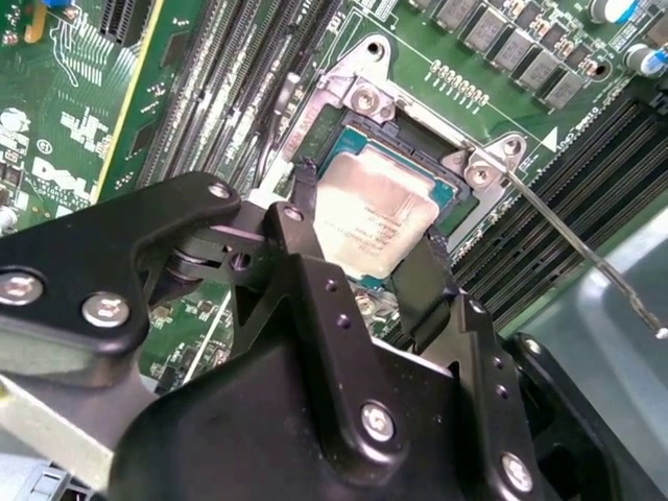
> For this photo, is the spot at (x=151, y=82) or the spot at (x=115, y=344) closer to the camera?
The spot at (x=115, y=344)
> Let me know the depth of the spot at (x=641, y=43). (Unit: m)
0.120 m
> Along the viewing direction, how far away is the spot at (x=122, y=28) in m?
0.115 m
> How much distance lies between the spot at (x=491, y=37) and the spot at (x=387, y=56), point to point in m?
0.029 m
